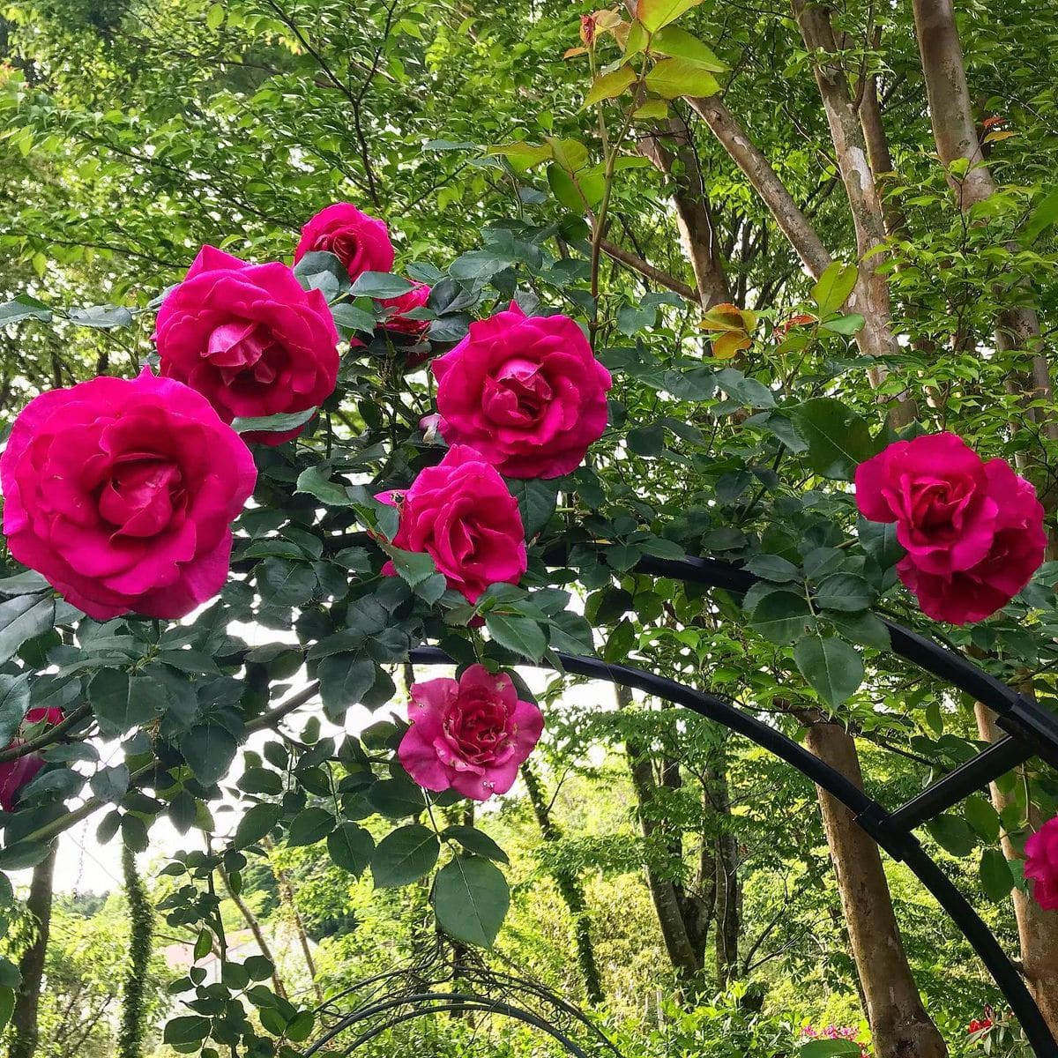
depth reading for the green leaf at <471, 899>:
910 mm
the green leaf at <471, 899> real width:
49 mm
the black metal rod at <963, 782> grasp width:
24 mm
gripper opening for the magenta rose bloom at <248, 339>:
120 mm
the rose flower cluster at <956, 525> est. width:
139 mm
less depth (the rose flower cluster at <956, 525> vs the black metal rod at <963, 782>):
The rose flower cluster
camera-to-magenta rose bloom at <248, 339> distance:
904 mm
